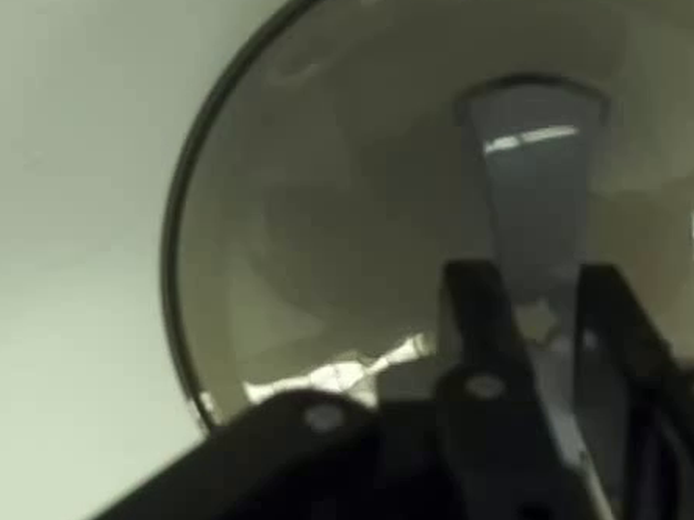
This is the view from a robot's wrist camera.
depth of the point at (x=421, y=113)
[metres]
approximately 0.174 m
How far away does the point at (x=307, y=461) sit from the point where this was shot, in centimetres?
approximately 11.4 cm
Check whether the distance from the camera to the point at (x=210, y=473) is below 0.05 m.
no
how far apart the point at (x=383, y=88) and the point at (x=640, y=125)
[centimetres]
approximately 4.0 cm
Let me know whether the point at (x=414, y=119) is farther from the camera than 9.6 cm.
yes
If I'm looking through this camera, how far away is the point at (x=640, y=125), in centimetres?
approximately 17.6 cm
